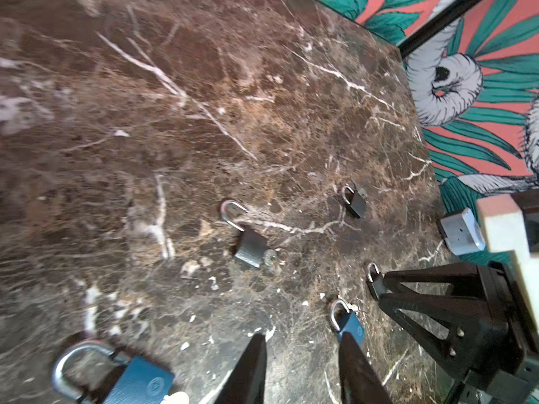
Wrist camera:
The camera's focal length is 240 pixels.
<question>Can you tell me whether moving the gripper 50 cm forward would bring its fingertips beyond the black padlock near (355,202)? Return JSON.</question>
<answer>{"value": true}</answer>
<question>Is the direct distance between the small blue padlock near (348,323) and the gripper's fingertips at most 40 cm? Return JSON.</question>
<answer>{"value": true}</answer>
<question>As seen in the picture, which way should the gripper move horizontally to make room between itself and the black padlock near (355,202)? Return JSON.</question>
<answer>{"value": "left"}</answer>
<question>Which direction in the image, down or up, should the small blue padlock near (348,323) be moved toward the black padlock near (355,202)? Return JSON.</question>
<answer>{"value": "up"}</answer>
